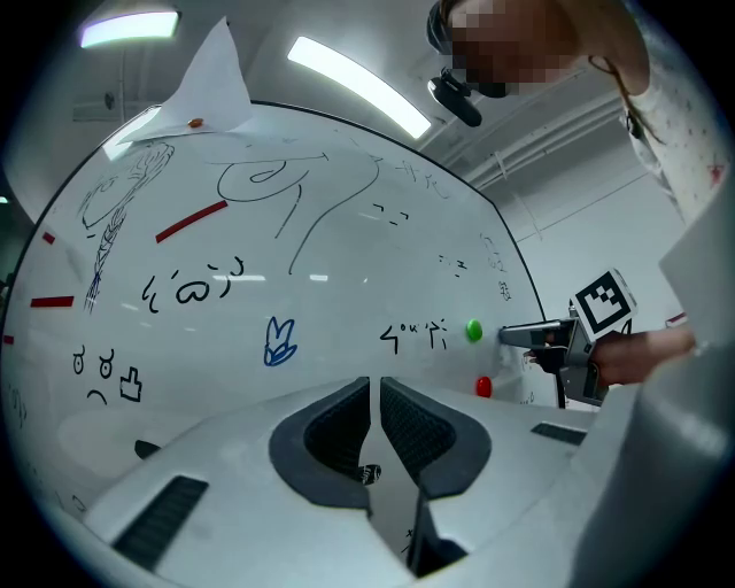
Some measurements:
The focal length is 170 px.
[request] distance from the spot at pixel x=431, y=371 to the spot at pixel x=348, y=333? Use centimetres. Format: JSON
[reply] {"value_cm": 9.7}
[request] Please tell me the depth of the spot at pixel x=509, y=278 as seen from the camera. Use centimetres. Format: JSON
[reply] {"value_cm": 35.5}
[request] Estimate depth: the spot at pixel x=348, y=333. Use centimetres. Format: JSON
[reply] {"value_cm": 14.7}
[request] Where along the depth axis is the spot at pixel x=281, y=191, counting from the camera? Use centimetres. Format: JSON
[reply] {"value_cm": 17.3}
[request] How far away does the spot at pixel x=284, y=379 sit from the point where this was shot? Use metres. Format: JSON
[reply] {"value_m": 0.112}
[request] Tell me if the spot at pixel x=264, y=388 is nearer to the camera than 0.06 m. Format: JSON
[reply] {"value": false}
